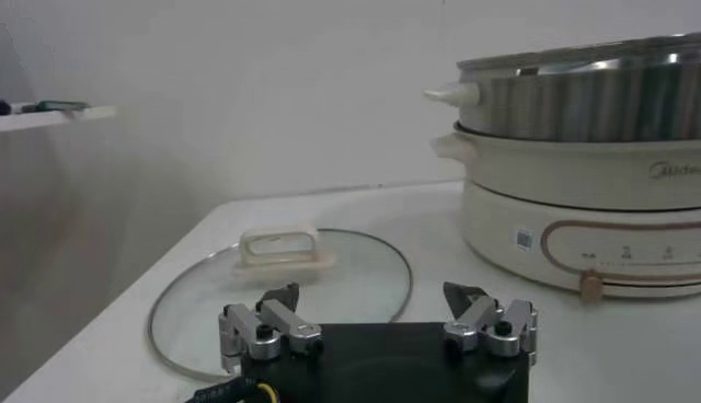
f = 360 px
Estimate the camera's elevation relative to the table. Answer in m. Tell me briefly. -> It's 0.217 meters up.
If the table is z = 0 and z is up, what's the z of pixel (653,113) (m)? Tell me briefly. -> It's 0.171 meters up.
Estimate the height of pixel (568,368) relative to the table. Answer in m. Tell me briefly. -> Its height is 0.000 meters.
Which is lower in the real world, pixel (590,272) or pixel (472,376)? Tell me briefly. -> It's pixel (590,272).
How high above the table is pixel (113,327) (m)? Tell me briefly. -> Its height is 0.000 meters.
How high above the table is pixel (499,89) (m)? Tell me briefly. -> Its height is 0.193 meters.
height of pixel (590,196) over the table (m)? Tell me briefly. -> Its height is 0.105 meters.
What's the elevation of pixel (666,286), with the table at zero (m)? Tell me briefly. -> Its height is 0.025 meters.
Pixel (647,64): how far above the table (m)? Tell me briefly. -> It's 0.206 meters up.
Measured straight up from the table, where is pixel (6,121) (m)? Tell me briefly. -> Its height is 0.207 meters.
